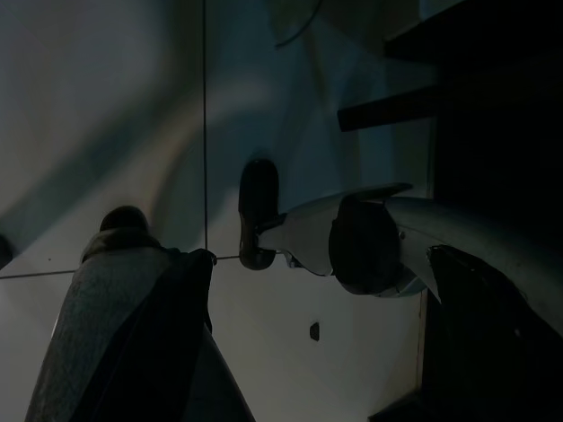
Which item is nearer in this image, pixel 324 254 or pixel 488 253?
pixel 488 253

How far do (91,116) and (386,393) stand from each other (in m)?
0.859

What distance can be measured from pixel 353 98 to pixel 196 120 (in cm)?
30.5

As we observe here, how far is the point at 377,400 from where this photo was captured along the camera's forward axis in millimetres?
873

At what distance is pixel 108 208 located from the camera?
21.70 inches

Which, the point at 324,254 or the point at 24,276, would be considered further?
the point at 24,276

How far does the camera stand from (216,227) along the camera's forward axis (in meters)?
0.622

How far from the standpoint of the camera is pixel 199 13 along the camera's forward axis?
0.549 m

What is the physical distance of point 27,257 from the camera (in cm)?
51.2

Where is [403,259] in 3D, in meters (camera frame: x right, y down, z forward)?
(0.095, 0.038, 0.284)

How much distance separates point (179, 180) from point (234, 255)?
0.532 ft

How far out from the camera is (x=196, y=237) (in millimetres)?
606

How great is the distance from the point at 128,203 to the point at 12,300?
0.661 ft

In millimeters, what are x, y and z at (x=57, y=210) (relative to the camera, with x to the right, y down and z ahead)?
(-319, -1, 521)

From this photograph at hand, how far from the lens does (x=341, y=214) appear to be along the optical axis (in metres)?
0.321

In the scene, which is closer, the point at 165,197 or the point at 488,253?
the point at 488,253

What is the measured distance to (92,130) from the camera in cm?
51.9

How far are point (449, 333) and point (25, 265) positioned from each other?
1.907 ft

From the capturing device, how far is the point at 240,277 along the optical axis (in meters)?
0.648

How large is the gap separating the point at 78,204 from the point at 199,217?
177 millimetres

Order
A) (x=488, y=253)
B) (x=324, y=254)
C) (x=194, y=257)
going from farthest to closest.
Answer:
(x=324, y=254) → (x=488, y=253) → (x=194, y=257)

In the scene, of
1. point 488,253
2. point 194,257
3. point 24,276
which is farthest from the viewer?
point 24,276

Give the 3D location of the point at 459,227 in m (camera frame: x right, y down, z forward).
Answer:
(0.118, 0.011, 0.242)
